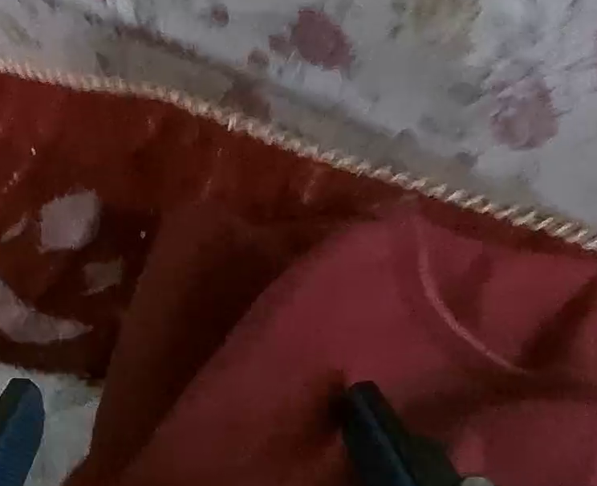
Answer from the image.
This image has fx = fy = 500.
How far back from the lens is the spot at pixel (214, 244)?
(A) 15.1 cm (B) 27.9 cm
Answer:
A
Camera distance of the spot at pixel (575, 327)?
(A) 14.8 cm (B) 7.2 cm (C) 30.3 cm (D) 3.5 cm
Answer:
A
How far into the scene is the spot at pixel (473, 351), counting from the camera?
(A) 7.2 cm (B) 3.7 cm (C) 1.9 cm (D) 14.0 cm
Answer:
D
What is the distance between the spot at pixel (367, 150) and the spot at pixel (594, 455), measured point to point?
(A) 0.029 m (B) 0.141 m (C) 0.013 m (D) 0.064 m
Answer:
B
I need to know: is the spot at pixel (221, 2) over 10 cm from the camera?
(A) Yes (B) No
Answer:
A
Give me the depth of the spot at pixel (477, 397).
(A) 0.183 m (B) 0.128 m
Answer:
B
